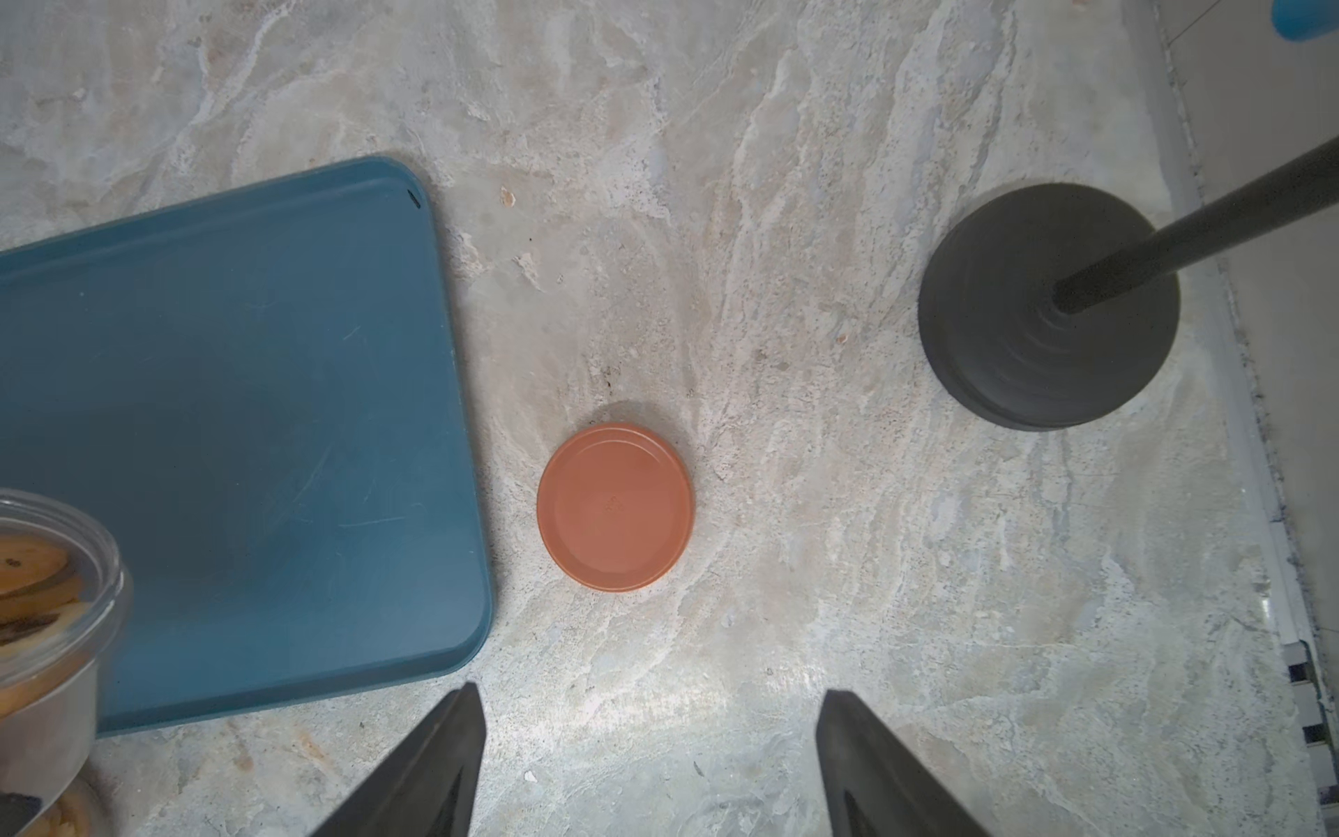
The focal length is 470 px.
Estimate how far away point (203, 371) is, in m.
0.28
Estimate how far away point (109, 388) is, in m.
0.28
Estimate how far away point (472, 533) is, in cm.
26.3
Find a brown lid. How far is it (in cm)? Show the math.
Position in the image: (616, 489)
Edge pixels: (537, 507), (693, 507)
Size in pixels = 693 - 537 = 156 px
True size ≈ 8.1 cm
Depth = focal length · true size / size in pixels = 470 · 8.1 / 156 = 24.4 cm
